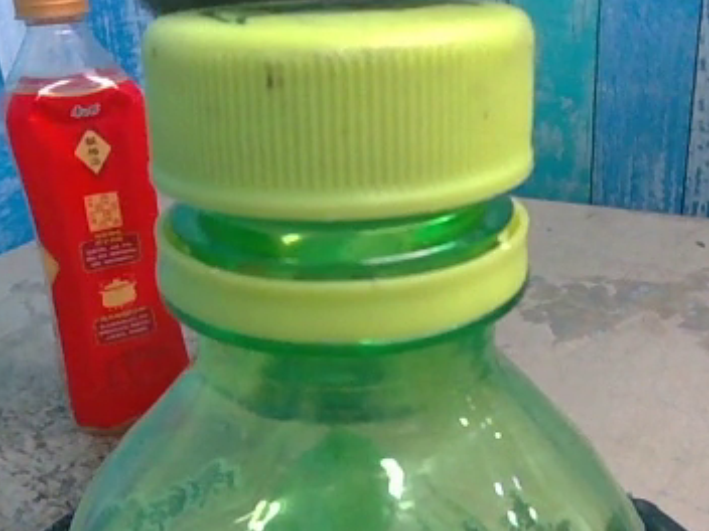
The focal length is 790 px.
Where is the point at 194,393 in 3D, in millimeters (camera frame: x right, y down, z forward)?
(-16, 13, 78)

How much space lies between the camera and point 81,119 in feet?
1.124

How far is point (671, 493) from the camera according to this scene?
33.4 cm

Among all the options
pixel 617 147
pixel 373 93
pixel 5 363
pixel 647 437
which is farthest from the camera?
pixel 617 147

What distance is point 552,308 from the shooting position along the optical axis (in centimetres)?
50.0

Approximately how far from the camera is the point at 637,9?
2.141 ft

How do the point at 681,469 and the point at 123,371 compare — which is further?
the point at 123,371

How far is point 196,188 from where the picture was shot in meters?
0.062

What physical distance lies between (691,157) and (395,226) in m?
0.684

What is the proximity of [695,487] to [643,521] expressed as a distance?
0.286 metres

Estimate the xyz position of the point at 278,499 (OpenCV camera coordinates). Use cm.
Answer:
(-0.6, 2.0, 6.7)

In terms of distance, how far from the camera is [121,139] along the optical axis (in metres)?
0.355

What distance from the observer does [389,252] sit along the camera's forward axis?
63 mm

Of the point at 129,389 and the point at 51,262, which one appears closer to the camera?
the point at 51,262

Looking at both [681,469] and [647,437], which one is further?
[647,437]

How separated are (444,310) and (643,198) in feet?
2.287

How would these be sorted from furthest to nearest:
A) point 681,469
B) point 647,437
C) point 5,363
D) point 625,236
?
1. point 625,236
2. point 5,363
3. point 647,437
4. point 681,469

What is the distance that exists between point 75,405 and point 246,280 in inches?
14.14

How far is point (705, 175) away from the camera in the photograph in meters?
0.677

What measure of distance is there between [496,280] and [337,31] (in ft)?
0.082

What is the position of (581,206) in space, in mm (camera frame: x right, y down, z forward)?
(194, -51, 673)

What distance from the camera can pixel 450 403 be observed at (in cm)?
7.2

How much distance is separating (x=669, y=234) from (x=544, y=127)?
0.580 ft
